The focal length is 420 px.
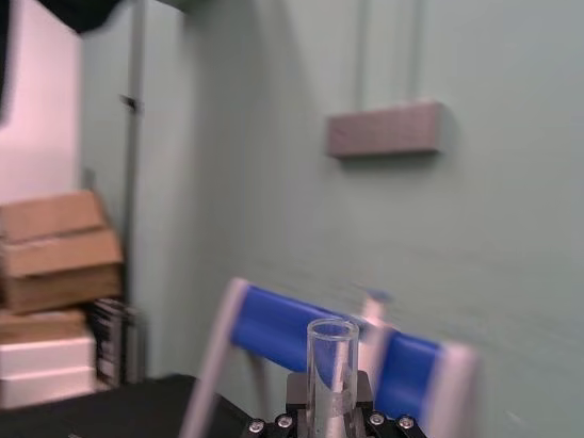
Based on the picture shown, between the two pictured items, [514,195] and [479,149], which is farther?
[479,149]

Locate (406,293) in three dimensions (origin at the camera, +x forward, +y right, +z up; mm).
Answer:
(805, 223, -145)

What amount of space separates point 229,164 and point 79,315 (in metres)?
0.95

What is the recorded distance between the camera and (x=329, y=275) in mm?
959

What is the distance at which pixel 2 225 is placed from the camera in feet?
5.28

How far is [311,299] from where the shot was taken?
999mm

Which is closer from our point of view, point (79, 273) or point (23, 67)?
point (79, 273)

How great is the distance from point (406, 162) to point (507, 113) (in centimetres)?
19.9

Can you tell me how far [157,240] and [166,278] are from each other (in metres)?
0.17

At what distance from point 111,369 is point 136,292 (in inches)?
12.62

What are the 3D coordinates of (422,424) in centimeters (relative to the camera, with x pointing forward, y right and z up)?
(31.1, 10.0, -15.8)

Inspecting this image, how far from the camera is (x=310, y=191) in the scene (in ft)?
3.32

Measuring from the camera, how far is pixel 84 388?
1.64m

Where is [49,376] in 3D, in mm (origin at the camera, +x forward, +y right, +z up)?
(1573, -917, -598)

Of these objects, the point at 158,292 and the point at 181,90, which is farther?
the point at 158,292

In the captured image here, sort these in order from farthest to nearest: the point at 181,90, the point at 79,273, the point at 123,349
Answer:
the point at 79,273, the point at 181,90, the point at 123,349

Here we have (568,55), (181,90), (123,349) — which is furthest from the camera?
(181,90)

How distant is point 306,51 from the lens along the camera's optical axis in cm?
103.6

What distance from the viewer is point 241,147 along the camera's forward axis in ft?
4.05

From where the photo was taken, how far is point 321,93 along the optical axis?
99.4cm

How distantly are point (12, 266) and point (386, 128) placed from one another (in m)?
1.50

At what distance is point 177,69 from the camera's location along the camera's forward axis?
154.7 centimetres

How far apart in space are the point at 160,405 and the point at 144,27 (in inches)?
62.18
